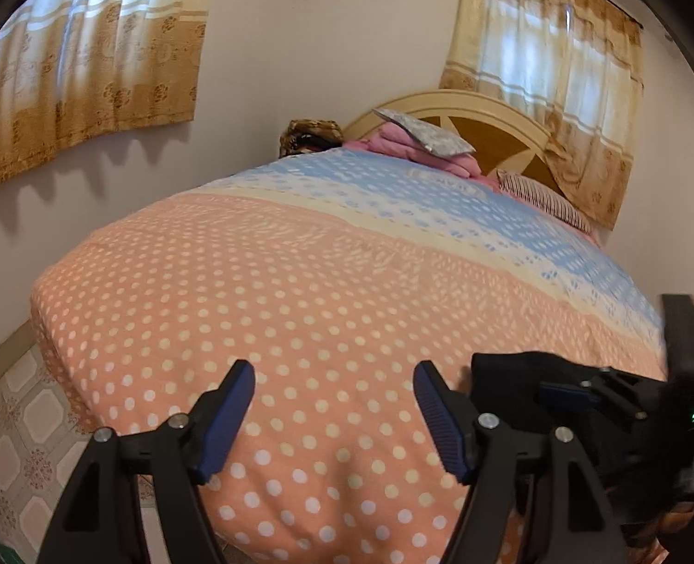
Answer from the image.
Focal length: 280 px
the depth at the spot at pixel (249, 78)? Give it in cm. around 133.3 centimetres
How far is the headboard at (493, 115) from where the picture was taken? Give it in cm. around 140.1 centimetres
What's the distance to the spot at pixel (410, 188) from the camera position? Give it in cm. around 75.9 centimetres
